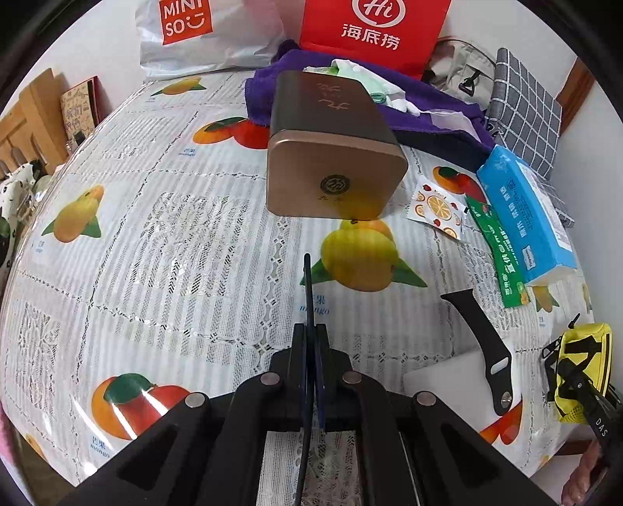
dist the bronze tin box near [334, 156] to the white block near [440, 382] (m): 0.150
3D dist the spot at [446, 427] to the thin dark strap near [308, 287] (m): 0.096
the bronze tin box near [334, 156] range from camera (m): 0.116
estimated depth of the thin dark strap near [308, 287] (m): 0.129
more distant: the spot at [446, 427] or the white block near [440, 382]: white block near [440, 382]
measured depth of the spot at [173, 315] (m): 0.120
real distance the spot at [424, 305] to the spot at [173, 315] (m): 0.157
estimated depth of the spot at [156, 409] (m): 0.095
